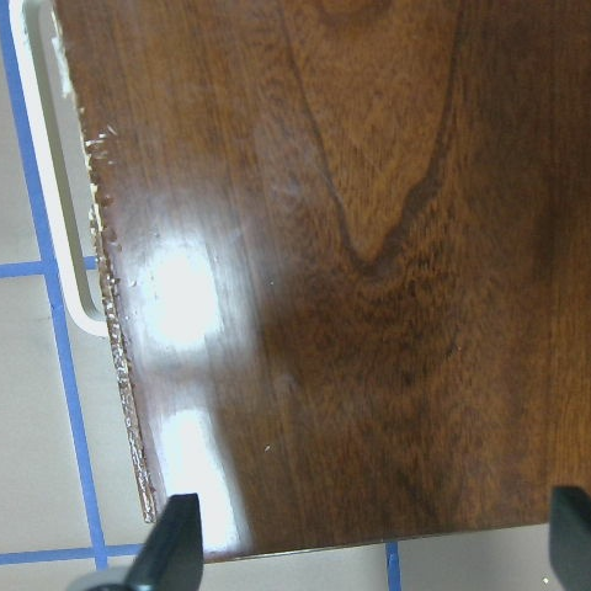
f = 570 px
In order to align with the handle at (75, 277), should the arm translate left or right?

left

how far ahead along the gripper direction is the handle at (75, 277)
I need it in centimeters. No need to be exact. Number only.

13

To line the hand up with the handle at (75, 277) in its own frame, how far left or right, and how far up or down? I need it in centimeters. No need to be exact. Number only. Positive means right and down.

[-14, -5]

